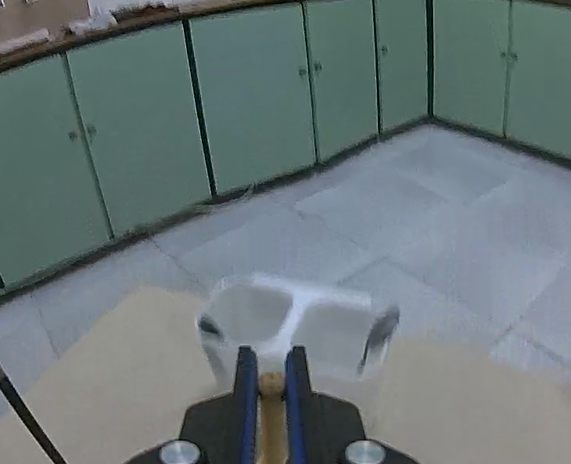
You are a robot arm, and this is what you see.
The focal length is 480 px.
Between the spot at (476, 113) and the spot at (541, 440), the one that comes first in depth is the spot at (541, 440).
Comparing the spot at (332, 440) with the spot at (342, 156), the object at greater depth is the spot at (342, 156).
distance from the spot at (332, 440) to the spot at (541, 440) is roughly 40cm
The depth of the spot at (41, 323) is 136cm.
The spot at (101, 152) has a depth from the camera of 150cm.
